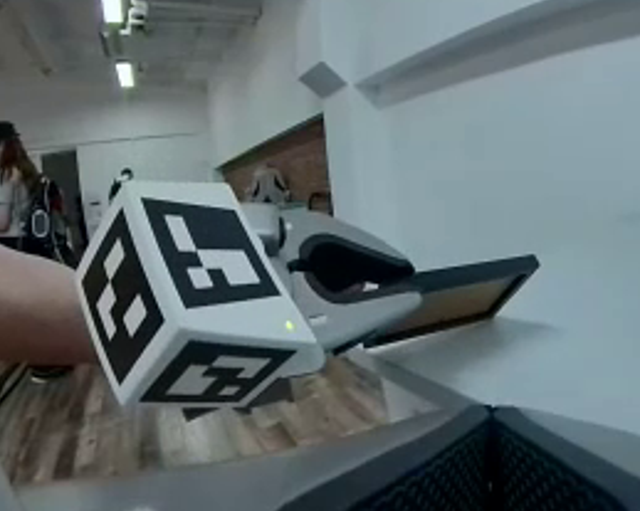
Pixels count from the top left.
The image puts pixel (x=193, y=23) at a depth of 4.05 meters.
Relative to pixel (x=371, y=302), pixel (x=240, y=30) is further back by 4.16 meters.
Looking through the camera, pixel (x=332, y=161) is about 2.39 meters away.
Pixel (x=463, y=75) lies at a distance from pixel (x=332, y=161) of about 1.10 meters.
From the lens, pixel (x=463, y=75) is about 1.44 meters away.
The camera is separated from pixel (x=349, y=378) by 1.78 meters.
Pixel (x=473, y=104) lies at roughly 1.42 meters from the camera.
